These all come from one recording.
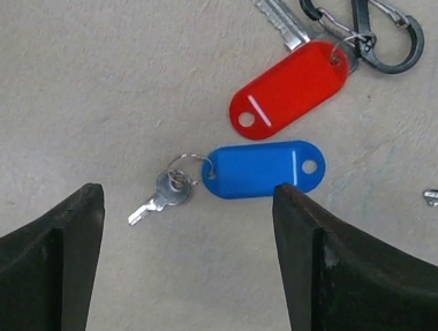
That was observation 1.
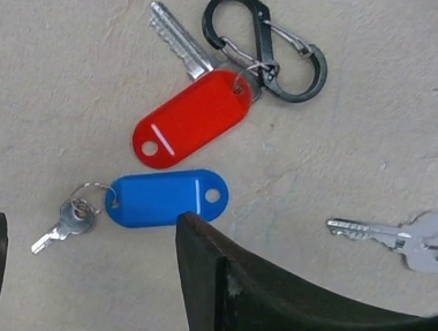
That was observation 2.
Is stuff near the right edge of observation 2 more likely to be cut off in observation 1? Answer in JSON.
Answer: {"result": "yes"}
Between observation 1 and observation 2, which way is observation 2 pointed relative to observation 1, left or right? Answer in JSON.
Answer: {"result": "right"}
